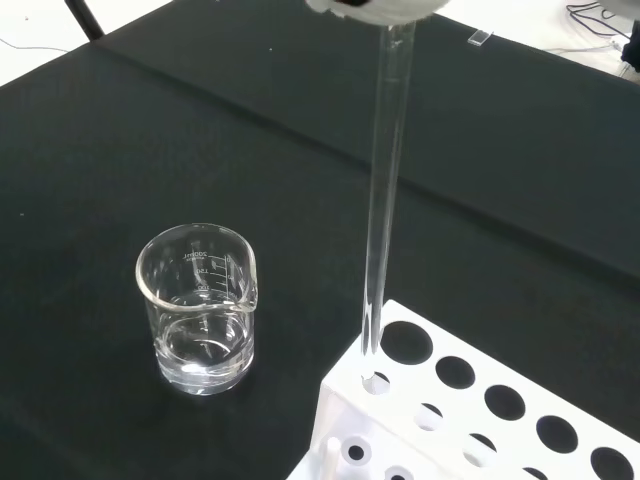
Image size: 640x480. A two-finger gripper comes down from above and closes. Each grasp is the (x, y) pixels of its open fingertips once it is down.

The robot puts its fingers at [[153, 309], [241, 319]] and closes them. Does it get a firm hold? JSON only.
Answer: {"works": false, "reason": "too_narrow"}

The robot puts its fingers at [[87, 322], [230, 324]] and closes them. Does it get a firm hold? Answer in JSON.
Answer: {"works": false, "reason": "finger_hits_object"}

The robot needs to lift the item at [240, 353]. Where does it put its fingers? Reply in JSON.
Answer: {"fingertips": [[122, 303], [272, 287]]}

